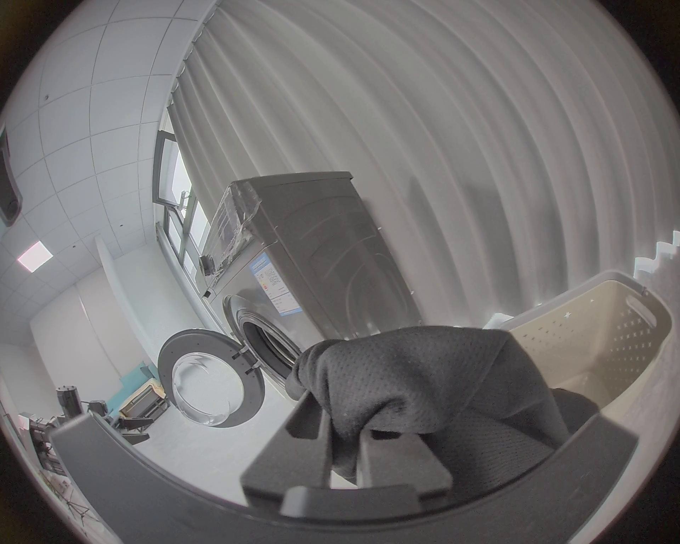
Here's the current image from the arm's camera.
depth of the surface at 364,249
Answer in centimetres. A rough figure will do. roughly 46 centimetres
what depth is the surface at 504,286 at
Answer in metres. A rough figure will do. roughly 0.61 metres
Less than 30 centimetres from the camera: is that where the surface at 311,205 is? no
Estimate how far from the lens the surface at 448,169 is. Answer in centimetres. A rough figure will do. roughly 57 centimetres
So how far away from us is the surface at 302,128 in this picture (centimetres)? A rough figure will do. roughly 70 centimetres
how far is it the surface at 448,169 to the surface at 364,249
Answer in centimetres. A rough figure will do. roughly 48 centimetres
